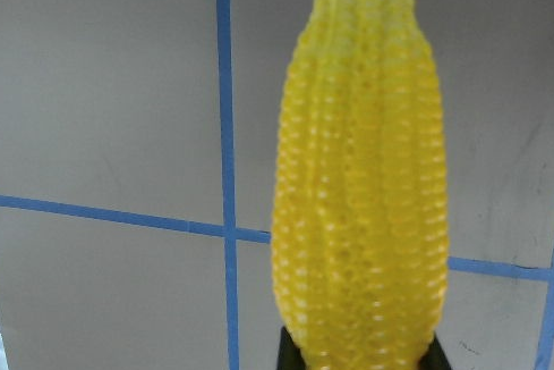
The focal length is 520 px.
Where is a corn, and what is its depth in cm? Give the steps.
Position in the image: (360, 201)
Edges: (277, 174), (445, 174)
Size in the image = 445 - 277 = 168 px
Real size ≈ 4.3 cm
Distance from the camera = focal length × real size / size in the image = 520 × 4.3 / 168 = 13.3 cm
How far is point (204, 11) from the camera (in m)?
0.357
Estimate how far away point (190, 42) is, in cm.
36.6
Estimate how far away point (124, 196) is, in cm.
41.9
